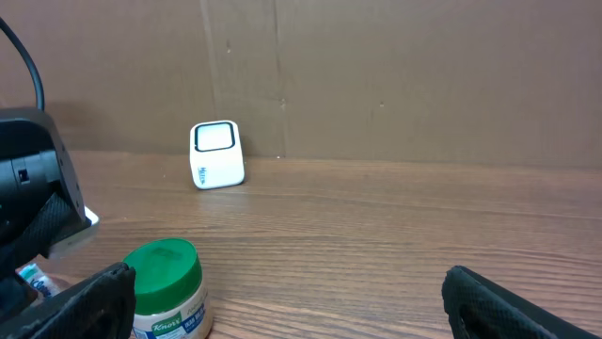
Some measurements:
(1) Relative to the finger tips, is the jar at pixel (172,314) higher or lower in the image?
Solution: Lower.
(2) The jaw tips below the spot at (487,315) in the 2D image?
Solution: No.
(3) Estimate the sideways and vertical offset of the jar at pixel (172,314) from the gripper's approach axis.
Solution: 10.1 cm left, 13.4 cm down.
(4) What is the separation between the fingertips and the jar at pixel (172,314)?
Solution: 19.5 cm.
